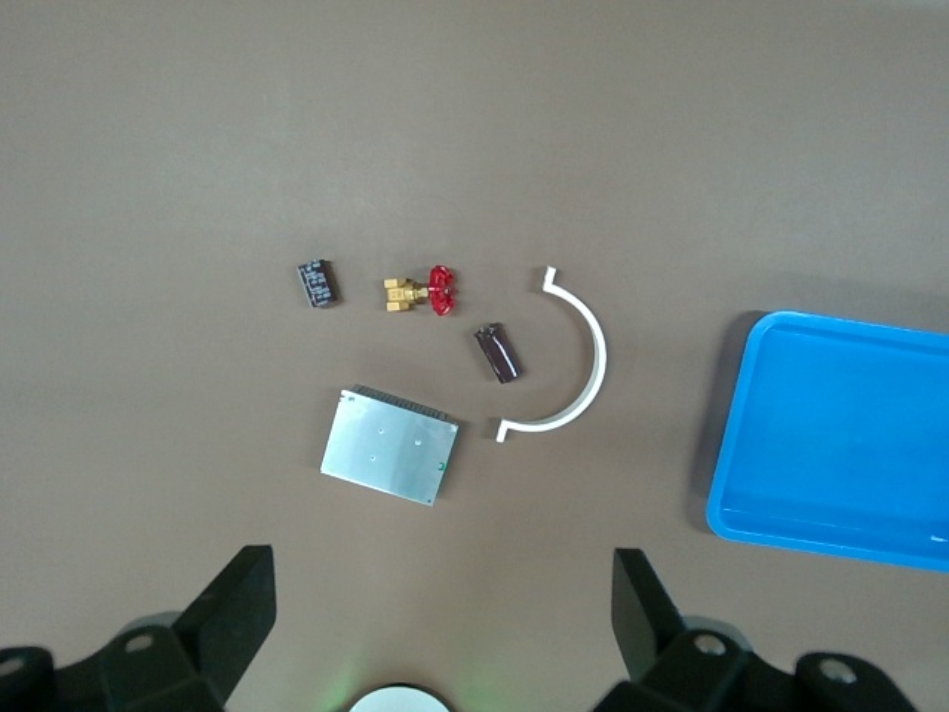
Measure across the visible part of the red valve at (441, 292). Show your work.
Physical span ≈ 5.0 cm
Opposite edges: (441, 266), (441, 315)
Span in pixels = 315 - 266 = 49 px
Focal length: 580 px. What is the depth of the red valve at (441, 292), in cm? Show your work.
Depth = focal length × physical span / span in pixels = 580 × 5.0 / 49 = 59.2 cm
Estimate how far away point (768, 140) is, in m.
0.596
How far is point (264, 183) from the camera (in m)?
0.611
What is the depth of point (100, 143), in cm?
60.5
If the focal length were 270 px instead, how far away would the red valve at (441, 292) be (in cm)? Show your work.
Depth = focal length × physical span / span in pixels = 270 × 5.0 / 49 = 27.6 cm
